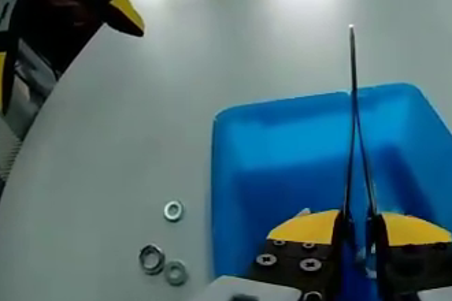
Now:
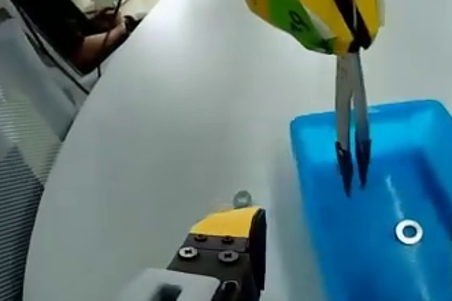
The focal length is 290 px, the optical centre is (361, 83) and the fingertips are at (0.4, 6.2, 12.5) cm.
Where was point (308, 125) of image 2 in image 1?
[239, 117]
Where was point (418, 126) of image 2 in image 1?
[389, 114]
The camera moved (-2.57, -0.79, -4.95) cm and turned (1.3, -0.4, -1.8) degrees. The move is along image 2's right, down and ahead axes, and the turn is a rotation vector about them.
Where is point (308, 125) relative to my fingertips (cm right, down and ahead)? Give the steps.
Match in image 1: (239, 117)
Lens distortion: too large to triangulate
Depth ~ 20.0 cm
Right of the camera = (x - centre x) * depth / focal length = (308 - 361) * 20.0 / 290 = -3.7 cm
Down from the camera = (y - centre y) * depth / focal length = (125 - 83) * 20.0 / 290 = 2.9 cm
From the fingertips = (right, down, depth) - fingertips = (-3.7, 2.9, 20.0) - (0.4, 6.2, 12.5) = (-4.1, -3.3, 7.5) cm
If I closed now, would that point be between the fingertips? no
